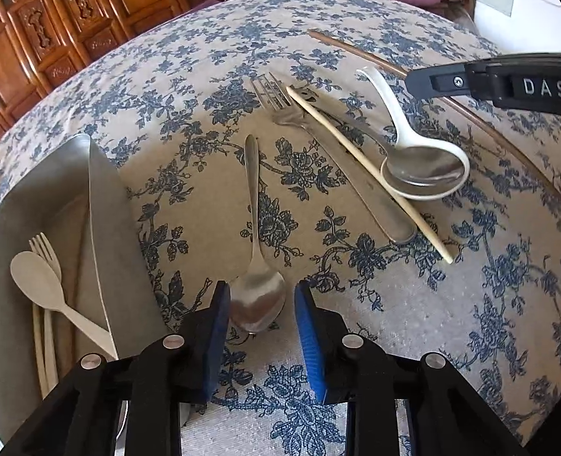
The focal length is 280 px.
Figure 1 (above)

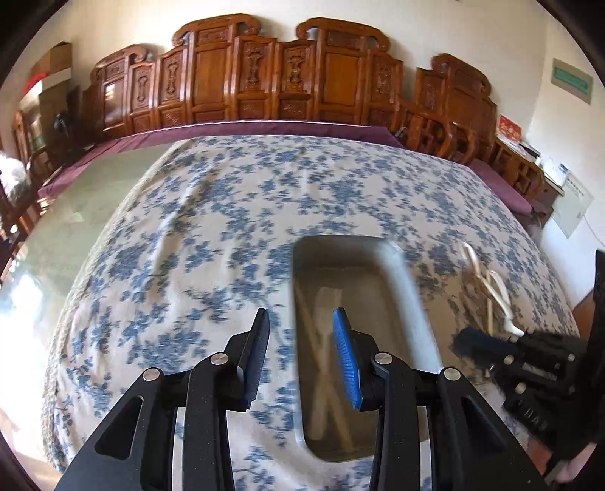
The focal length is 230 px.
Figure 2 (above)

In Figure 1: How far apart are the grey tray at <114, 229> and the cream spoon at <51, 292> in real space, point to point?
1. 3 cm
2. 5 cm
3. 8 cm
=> 3.
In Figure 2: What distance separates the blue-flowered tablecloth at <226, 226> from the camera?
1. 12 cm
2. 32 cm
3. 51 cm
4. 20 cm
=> 2.
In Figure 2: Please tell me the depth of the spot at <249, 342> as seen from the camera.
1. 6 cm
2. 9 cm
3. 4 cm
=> 2.
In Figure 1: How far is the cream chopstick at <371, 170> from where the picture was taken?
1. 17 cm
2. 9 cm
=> 1.
